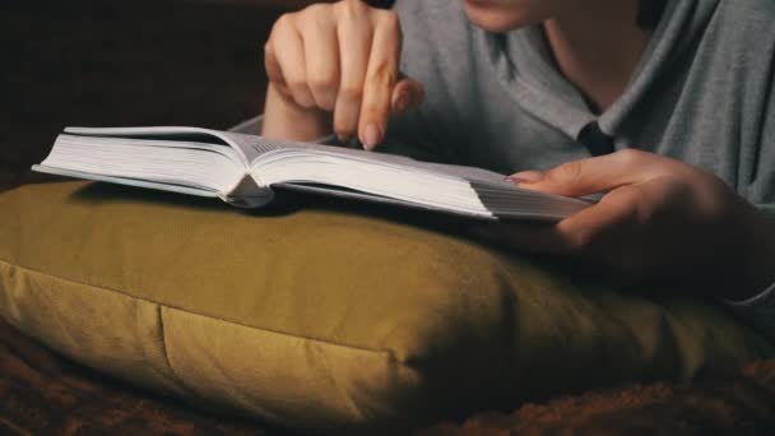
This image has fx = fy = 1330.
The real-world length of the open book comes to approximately 11.0 inches.
